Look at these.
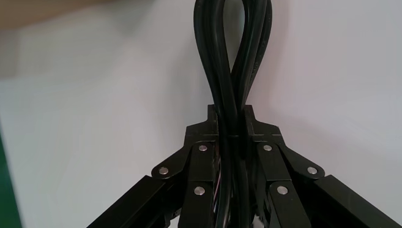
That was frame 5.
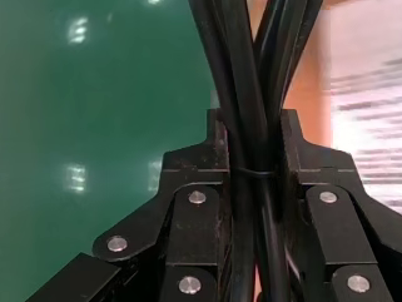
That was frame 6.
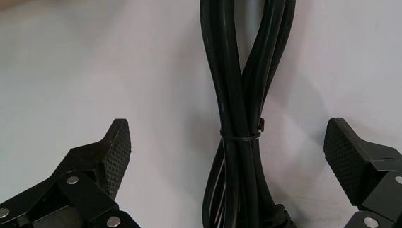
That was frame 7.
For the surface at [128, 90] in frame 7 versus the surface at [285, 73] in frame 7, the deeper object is the surface at [128, 90] in frame 7.
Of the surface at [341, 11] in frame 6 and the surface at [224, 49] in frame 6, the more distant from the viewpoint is the surface at [341, 11] in frame 6.
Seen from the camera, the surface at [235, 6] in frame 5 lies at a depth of 17 centimetres.
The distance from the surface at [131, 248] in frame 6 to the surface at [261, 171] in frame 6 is 5 centimetres.
